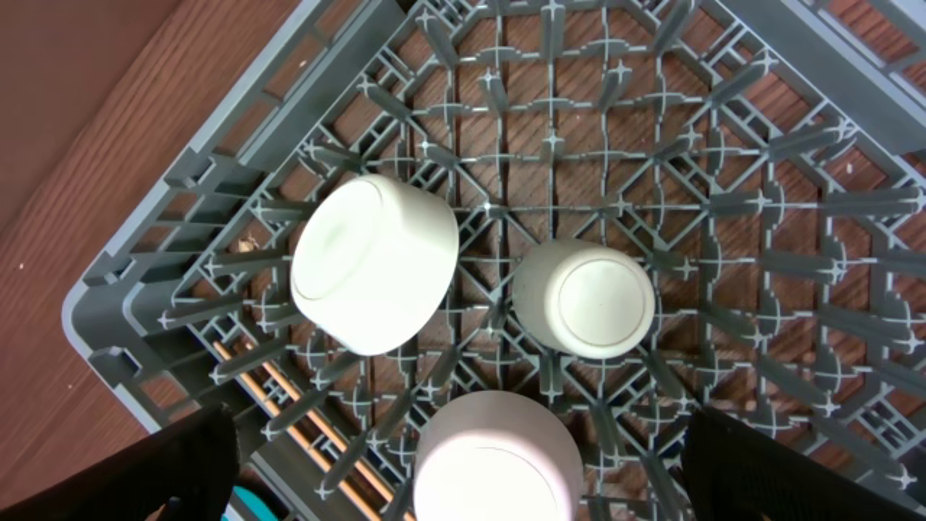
Along the line the hand is pointing, how far ahead of the fingertips does the white cup at [374, 259] lie (centimetres)? No need to be exact. 17
Is the grey dish rack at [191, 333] inside 30 cm of the manipulator's finger tips? No.
